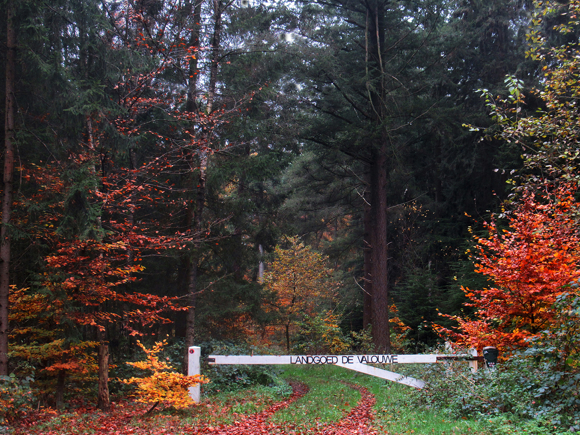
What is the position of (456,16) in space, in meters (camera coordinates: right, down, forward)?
(7.76, -9.36, 22.46)

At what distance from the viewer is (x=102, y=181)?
10150 mm

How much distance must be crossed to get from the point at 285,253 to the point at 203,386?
14.5m

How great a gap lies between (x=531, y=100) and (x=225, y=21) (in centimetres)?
1206

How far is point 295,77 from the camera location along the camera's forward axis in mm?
16595

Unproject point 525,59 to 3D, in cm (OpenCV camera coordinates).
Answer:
(890, -597, 1828)

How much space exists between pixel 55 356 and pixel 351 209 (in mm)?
15670

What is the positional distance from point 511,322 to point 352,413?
3.75m

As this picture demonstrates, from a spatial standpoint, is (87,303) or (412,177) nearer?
(87,303)

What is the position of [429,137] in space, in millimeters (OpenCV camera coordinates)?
(6040, -3486, 20807)

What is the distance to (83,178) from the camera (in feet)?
31.3

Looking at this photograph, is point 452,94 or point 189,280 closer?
point 189,280

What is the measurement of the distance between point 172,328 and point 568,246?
46.1 ft

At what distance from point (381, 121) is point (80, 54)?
9.13 metres

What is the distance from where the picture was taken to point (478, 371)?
8.21 meters

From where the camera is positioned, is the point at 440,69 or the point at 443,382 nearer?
the point at 443,382

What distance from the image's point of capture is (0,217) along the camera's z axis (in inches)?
413

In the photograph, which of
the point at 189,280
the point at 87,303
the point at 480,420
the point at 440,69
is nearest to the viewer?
the point at 480,420

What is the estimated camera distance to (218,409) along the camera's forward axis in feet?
31.2

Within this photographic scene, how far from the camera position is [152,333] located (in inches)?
650

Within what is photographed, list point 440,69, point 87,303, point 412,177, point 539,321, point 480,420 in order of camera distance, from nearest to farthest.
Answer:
point 480,420
point 539,321
point 87,303
point 440,69
point 412,177

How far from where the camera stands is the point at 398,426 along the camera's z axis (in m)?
7.43

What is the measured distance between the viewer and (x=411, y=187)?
23.2 metres
